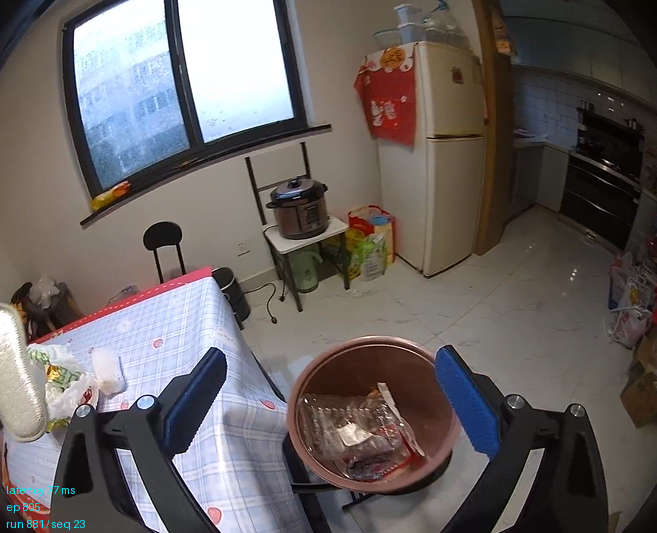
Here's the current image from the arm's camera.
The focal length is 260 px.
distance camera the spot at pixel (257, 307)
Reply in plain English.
From where the picture was taken, the spot at pixel (257, 307) is about 159 cm away.
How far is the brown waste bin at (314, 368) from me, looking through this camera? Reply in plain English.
The brown waste bin at (314, 368) sits 40 cm from the camera.
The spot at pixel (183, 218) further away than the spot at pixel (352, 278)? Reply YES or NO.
NO
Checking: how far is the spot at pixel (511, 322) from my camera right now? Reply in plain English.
The estimated depth of the spot at pixel (511, 322) from the camera is 116 cm.
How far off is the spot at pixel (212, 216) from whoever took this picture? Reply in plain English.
The depth of the spot at pixel (212, 216) is 138 cm.
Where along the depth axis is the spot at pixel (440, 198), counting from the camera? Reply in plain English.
The picture puts the spot at pixel (440, 198) at a depth of 127 cm.
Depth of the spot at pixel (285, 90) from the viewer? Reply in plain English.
From where the picture was taken, the spot at pixel (285, 90) is about 134 cm away.
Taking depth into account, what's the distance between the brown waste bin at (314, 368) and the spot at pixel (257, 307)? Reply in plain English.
The straight-line distance between the brown waste bin at (314, 368) and the spot at pixel (257, 307) is 127 cm.
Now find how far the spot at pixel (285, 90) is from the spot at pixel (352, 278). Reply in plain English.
The vector from the spot at pixel (352, 278) to the spot at pixel (285, 90) has a length of 130 cm.
